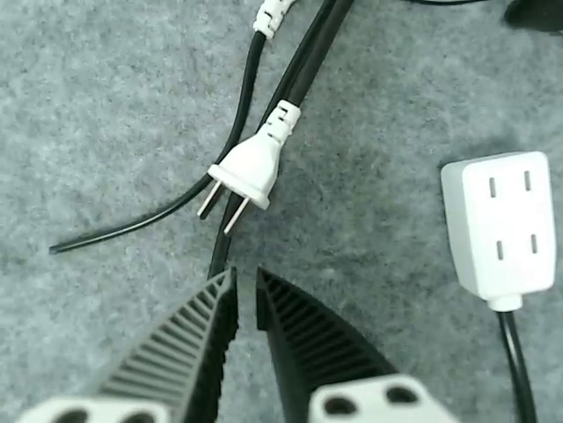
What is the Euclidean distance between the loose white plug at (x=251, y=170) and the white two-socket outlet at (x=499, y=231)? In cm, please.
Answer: ~7.5 centimeters
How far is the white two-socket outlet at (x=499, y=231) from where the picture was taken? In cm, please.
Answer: ~11.8 centimeters
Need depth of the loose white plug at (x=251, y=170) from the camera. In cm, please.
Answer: ~12.1 centimeters
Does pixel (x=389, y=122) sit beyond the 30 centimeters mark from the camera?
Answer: nope
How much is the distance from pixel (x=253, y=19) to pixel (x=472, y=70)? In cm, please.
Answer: ~7.6 centimeters
